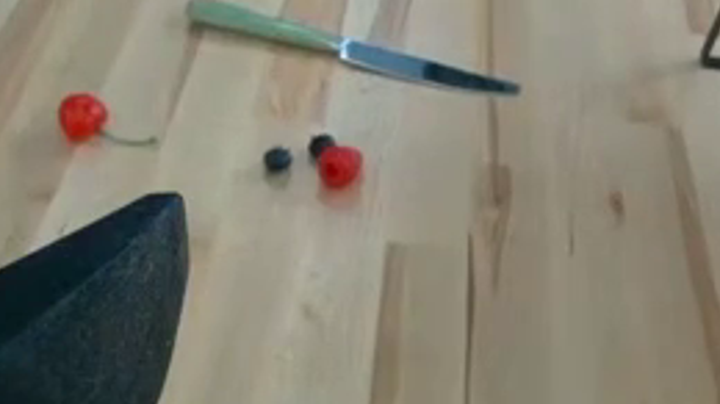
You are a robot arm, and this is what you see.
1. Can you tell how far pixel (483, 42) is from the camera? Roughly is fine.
23 inches.
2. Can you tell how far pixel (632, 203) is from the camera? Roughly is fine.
20 inches.
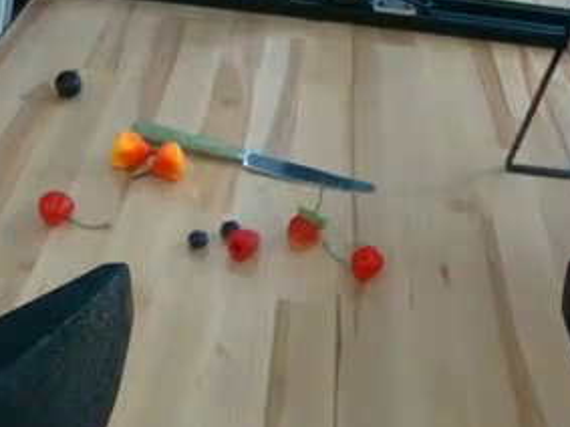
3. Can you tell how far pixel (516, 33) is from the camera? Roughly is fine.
30 inches.
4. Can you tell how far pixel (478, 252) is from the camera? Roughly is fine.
21 inches.
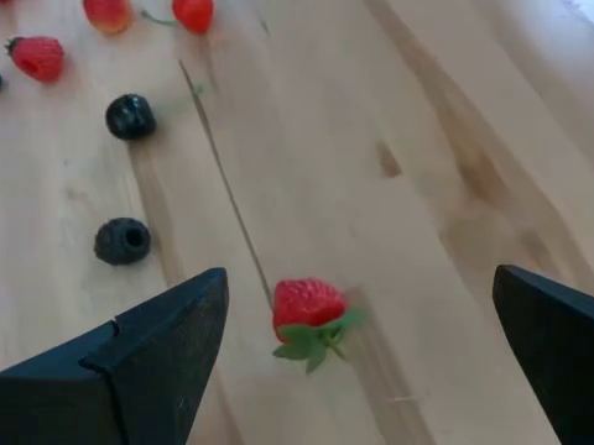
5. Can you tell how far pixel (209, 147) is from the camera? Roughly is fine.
9 inches.
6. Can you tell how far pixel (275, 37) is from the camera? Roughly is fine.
10 inches.
